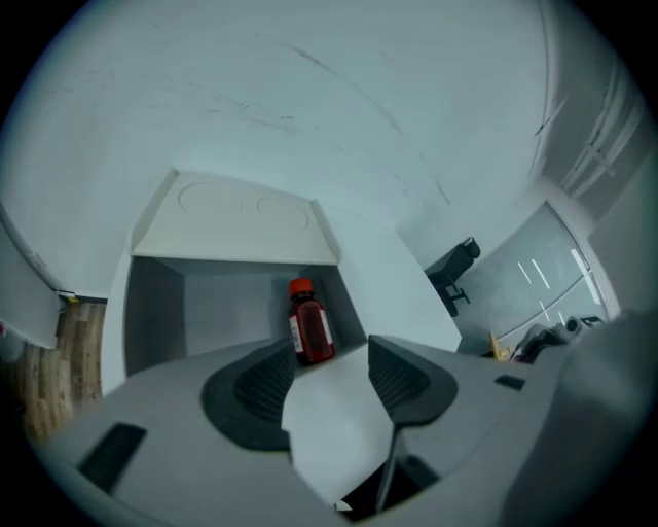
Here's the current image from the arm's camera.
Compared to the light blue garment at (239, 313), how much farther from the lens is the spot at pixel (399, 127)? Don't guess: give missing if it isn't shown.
missing
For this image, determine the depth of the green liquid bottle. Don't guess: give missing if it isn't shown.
missing
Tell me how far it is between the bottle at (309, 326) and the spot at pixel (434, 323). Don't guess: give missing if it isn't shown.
41.7 cm
